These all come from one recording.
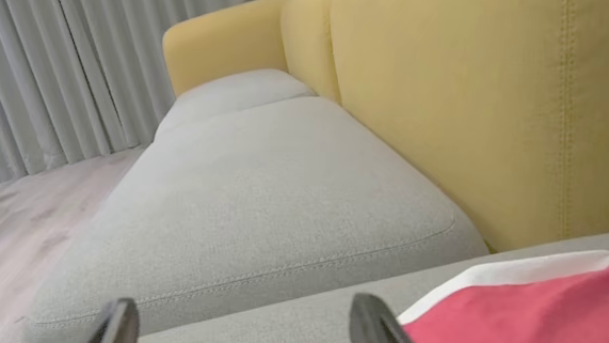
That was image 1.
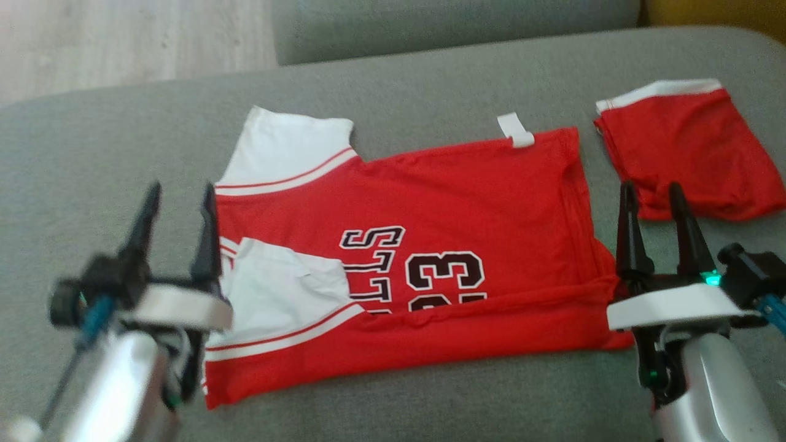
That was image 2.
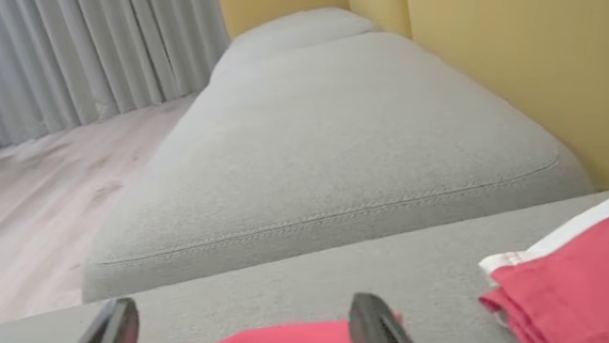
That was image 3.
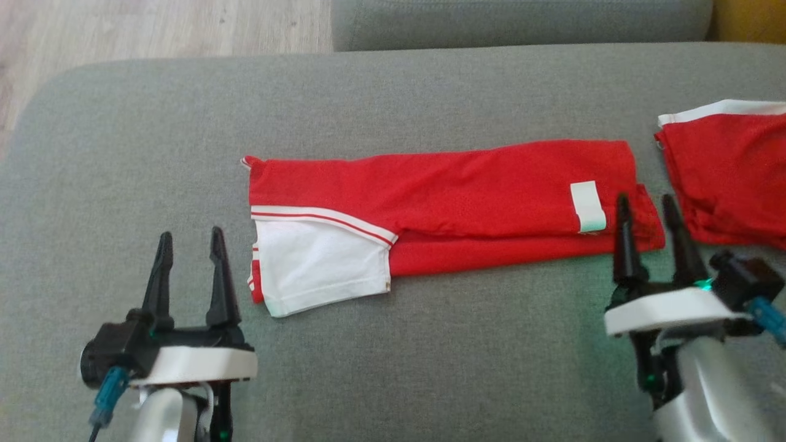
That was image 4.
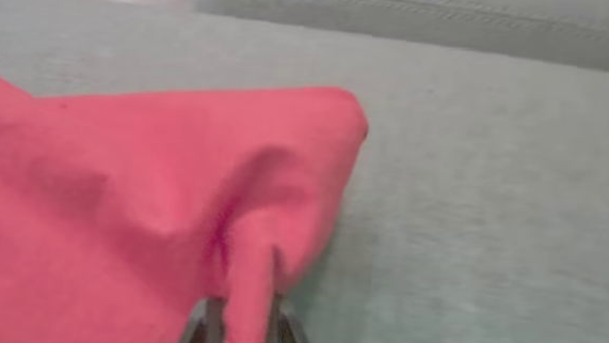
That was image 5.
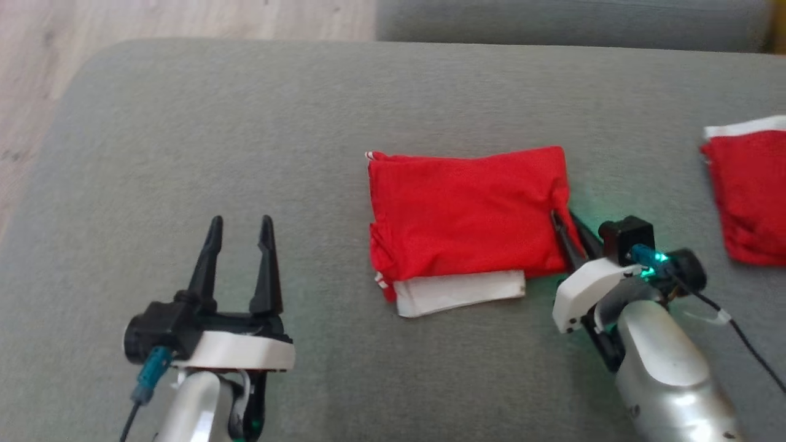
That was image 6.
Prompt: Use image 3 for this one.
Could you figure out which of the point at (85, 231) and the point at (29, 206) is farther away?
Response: the point at (29, 206)

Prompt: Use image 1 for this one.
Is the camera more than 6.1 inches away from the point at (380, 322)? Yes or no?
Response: no

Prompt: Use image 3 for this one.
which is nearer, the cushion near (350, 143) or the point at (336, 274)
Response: the point at (336, 274)

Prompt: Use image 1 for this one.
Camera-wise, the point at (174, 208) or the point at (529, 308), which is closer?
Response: the point at (529, 308)

